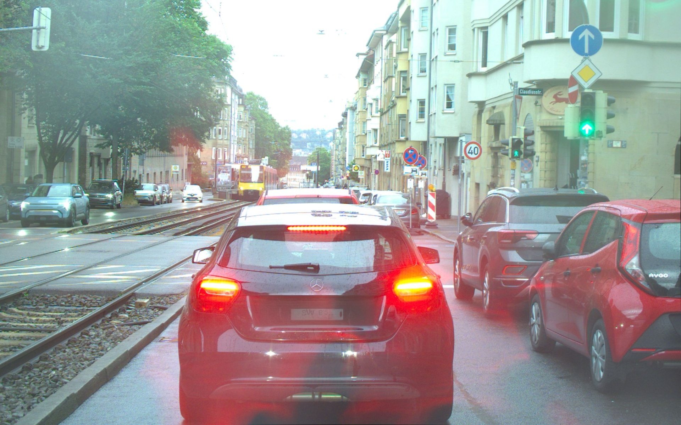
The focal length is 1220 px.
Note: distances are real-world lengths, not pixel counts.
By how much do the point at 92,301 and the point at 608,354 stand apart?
30.1 ft

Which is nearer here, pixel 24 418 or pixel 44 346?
pixel 24 418

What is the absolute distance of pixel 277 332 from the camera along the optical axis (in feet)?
24.3

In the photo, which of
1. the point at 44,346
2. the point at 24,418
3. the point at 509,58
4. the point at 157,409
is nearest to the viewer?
the point at 24,418

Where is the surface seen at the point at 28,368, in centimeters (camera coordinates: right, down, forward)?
(-266, 137, 1043)

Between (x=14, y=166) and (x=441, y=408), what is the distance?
58.8 m

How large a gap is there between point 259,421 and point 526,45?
35313 millimetres

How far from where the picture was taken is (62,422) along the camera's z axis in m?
7.72

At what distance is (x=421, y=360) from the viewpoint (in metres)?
7.39

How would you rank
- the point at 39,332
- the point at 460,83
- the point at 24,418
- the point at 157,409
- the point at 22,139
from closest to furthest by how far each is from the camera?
the point at 24,418, the point at 157,409, the point at 39,332, the point at 460,83, the point at 22,139

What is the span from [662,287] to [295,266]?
3.03m

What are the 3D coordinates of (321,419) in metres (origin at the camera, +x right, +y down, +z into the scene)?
(-0.11, 1.33, 7.68)

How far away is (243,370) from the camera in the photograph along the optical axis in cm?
735

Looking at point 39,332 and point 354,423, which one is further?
point 39,332

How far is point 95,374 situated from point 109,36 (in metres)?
47.6

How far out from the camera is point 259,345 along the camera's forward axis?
24.4ft

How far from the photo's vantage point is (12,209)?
45.4 metres

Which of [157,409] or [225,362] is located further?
[157,409]

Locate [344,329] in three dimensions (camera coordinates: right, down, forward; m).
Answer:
(0.04, 0.73, 7.39)

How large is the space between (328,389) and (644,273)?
2.83 m

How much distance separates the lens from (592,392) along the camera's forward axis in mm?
9426

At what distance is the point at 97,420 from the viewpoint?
800 centimetres

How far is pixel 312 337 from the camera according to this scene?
7386 millimetres
